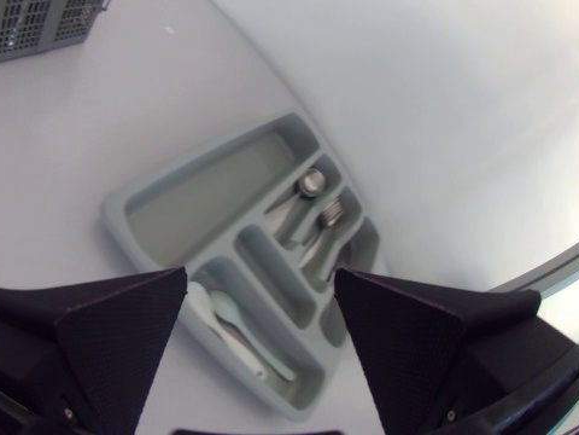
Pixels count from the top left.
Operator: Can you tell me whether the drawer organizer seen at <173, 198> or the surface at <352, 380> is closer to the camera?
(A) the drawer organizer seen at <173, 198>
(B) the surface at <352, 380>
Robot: A
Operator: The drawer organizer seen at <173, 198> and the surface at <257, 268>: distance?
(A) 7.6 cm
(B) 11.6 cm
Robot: B
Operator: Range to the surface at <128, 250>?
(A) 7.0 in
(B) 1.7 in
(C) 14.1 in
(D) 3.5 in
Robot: A
